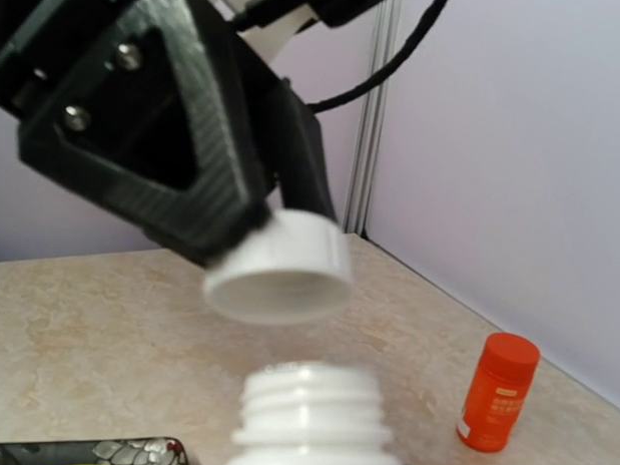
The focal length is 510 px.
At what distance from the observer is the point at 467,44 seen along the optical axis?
74.8 centimetres

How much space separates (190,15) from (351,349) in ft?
1.743

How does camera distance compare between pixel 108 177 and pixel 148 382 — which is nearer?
pixel 108 177

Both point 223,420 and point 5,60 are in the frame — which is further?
point 223,420

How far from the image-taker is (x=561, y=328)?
2.095 ft

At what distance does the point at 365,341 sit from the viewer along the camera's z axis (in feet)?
2.039

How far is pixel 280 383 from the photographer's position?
0.083 m

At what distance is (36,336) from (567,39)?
74.1cm

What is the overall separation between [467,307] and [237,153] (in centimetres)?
75.9

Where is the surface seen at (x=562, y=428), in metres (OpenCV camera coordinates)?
(0.271, 0.210, 0.496)

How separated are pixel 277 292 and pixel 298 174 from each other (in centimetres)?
4.6

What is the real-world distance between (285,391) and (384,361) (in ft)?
1.732

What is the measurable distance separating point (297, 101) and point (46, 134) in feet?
0.249

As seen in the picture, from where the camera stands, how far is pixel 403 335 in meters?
0.648

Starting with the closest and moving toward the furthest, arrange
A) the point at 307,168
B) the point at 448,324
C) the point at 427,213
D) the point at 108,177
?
the point at 108,177 → the point at 307,168 → the point at 448,324 → the point at 427,213

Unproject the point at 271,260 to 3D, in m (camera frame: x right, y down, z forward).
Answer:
(-0.007, 0.005, 0.089)

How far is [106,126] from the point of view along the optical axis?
127 mm

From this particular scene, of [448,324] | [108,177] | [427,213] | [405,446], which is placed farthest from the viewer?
[427,213]

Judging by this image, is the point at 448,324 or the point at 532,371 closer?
the point at 532,371

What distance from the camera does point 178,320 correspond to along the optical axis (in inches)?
23.95

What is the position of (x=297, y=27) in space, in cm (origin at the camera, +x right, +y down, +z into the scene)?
(-0.4, -7.4, 17.8)

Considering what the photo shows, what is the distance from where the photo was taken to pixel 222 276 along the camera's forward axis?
0.300 ft

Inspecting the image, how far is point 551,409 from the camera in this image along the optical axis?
527mm
